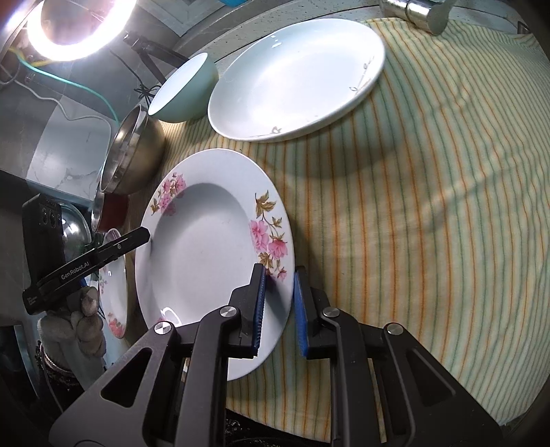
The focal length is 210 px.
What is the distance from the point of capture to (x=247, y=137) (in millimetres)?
151

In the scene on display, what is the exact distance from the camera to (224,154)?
16.3 cm

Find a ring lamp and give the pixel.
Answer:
(80, 31)

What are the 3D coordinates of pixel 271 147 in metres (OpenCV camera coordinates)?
(-0.006, -0.064, 0.179)

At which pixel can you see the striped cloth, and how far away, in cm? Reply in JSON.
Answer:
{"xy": [430, 206], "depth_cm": 11.0}

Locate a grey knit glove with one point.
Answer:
[87,321]

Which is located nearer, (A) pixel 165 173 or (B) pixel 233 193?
(B) pixel 233 193

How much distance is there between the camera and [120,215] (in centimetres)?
31.0

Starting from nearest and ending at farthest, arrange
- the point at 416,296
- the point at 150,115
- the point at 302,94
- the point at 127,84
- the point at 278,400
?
the point at 416,296
the point at 278,400
the point at 302,94
the point at 150,115
the point at 127,84

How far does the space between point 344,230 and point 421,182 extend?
63 millimetres

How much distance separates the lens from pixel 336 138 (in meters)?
0.151

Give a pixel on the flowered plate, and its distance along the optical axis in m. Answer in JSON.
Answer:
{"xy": [206, 254], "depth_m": 0.178}

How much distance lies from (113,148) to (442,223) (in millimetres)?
454

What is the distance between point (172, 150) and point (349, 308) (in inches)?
11.47

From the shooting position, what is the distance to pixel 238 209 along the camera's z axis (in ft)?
0.514

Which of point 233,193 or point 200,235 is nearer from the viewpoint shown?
point 233,193

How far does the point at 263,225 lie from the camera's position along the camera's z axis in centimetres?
13.5

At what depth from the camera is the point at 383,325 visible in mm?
110

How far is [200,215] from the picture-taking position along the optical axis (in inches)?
7.37

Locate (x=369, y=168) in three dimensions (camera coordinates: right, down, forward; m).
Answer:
(0.063, -0.036, 0.135)

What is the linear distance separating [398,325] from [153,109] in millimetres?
321
